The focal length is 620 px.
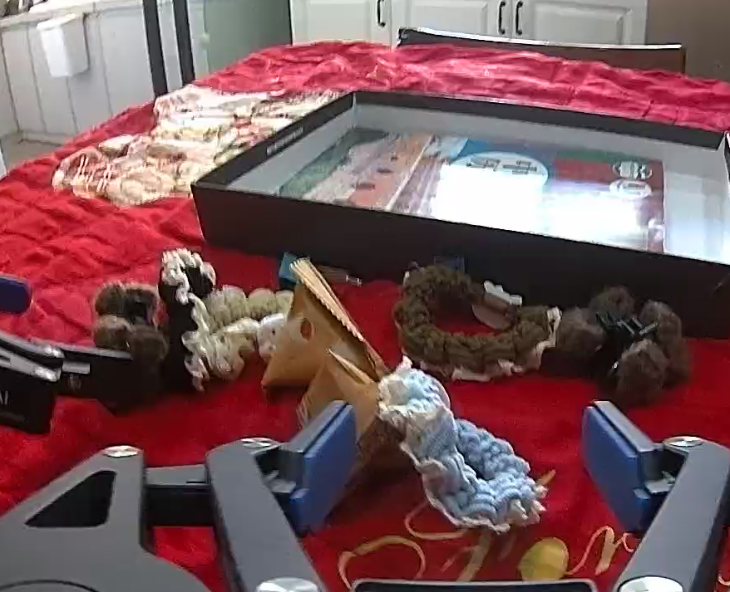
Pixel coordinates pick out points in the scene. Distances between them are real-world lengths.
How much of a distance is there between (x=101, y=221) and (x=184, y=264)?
0.653 ft

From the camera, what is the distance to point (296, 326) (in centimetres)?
25.9

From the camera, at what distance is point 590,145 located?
453 millimetres

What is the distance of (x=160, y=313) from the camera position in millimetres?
280

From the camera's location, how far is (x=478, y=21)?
189.2cm

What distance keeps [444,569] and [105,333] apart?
0.170 meters

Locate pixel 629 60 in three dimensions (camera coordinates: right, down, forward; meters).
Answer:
(0.379, -0.348, 0.801)

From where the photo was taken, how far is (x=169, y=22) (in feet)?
6.382

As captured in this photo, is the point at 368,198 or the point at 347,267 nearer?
the point at 347,267

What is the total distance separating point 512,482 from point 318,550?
7.1 cm

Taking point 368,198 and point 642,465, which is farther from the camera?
point 368,198

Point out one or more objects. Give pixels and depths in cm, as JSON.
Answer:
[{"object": "soft blue-and-white crocheted scrunchie", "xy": [466, 453], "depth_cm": 19.5}]

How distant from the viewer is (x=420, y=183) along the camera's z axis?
16.90 inches

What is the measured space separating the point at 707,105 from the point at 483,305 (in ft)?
1.516

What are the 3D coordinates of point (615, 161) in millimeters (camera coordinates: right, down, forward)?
(187, -102, 433)

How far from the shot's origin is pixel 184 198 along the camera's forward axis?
18.23 inches

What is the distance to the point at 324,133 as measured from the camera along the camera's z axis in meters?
0.500

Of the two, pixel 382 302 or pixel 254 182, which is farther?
pixel 254 182
